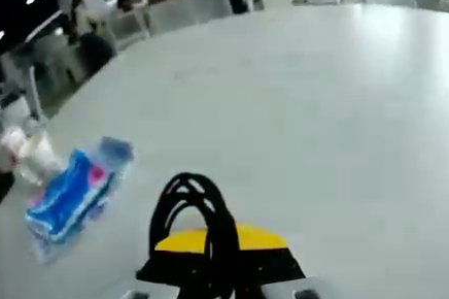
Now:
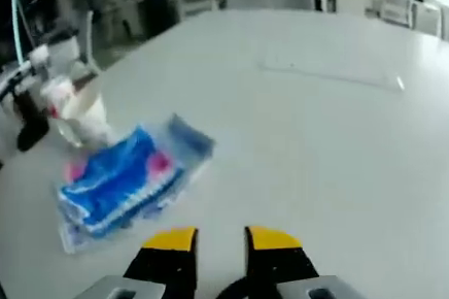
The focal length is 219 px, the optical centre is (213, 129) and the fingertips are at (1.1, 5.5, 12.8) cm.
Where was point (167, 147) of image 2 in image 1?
[99, 160]
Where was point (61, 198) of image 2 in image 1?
[28, 219]
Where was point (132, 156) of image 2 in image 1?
[74, 172]
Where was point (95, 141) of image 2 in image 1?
[48, 171]
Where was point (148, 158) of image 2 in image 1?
[88, 172]
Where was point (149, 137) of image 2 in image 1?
[84, 155]
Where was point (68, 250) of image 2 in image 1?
[41, 260]
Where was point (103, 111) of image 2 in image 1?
[50, 144]
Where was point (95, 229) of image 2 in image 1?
[58, 237]
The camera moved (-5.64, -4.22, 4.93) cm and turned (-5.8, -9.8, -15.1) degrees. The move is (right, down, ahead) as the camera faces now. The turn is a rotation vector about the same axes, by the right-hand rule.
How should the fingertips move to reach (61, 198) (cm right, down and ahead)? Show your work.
Match in image 1: (28, 219)
Lens distortion: significant, but it mostly cancels in the depth
With the camera's turn undone = (28, 219) rotated by (5.8, 9.8, 15.1) degrees = (76, 146)
Parallax in y = 146 − 198 = -52 px
Pixels from centre = 146 − 129 = 17 px
Depth = (focal length × move down − pixels from centre × move ahead) ÷ parallax = (219 × (-4.22) − 17 × 4.93) ÷ (-52) = (-924.18 − 83.81) ÷ (-52) = -1007.99 ÷ (-52) = 19.4 cm
Right of the camera ≈ -17.1 cm
Down from the camera ≈ 7.8 cm
Offset = (right, down, depth) − fingertips = (-17.1, 7.8, 19.4) − (1.1, 5.5, 12.8) = (-18.2, 2.3, 6.6) cm
Between the fingers? no
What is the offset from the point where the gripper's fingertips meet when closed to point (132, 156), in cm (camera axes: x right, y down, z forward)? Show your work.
Match in image 1: (74, 172)
Lens distortion: significant, but it mostly cancels in the depth
With the camera's turn undone = (74, 172) rotated by (5.8, 9.8, 15.1) degrees = (119, 117)
Parallax in y = 117 − 156 = -39 px
Pixels from centre = 117 − 129 = -12 px
Depth = (focal length × move down − pixels from centre × move ahead) ÷ parallax = (219 × (-4.22) − (-12) × 4.93) ÷ (-39) = (-924.18 − (-59.16)) ÷ (-39) = -865.02 ÷ (-39) = 22.2 cm
Right of the camera ≈ -8.7 cm
Down from the camera ≈ 2.8 cm
Offset = (right, down, depth) − fingertips = (-8.7, 2.8, 22.2) − (1.1, 5.5, 12.8) = (-9.8, -2.7, 9.4) cm
Between the fingers? no
